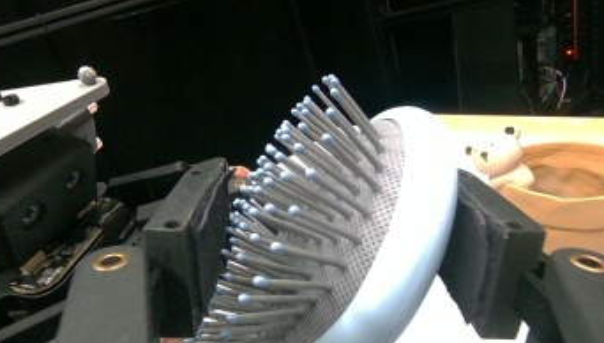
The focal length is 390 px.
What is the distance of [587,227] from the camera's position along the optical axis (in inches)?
7.64

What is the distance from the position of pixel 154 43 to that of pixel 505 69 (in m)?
1.277

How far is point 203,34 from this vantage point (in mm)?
1198

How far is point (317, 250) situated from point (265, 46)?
1.329 meters

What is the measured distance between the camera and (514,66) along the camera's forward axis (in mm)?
1517

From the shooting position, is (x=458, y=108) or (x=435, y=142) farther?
(x=458, y=108)

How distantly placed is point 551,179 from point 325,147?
0.219 metres

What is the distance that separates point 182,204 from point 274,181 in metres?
0.027

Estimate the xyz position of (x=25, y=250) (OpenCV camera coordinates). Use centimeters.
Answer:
(-9.8, 2.8, 13.2)

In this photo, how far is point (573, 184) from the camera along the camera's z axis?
0.244 metres

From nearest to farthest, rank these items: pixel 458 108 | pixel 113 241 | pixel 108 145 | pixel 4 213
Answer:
pixel 4 213 < pixel 113 241 < pixel 108 145 < pixel 458 108

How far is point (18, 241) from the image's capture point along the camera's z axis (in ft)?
0.421

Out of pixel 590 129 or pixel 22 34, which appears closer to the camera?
pixel 590 129

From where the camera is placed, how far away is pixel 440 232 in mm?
85

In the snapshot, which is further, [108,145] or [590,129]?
[108,145]

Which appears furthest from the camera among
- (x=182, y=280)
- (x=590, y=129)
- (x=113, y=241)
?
(x=590, y=129)

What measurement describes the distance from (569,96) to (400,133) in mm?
2008

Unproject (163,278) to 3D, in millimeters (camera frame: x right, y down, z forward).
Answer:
(-25, 19, 67)

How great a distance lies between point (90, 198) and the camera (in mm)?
155

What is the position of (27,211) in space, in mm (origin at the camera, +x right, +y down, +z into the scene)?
(-95, 14, 129)

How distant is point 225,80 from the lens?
1263 millimetres

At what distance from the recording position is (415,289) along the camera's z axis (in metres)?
0.084
